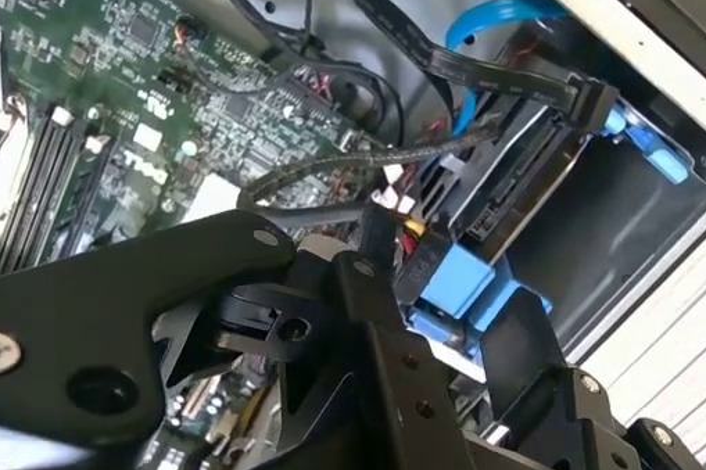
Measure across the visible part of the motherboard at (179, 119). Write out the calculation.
True span ≈ 18.9 cm
Opposite edges: (14, 119), (344, 119)
Apparent span = 344 - 14 = 330 px
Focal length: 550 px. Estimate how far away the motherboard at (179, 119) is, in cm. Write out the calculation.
Distance = focal length * true span / apparent span = 550 * 18.9 / 330 = 31.5 cm
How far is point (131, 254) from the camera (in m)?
0.087
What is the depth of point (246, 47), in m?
0.302
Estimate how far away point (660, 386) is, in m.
0.445
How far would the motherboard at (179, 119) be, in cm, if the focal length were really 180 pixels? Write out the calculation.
Distance = focal length * true span / apparent span = 180 * 18.9 / 330 = 10.3 cm
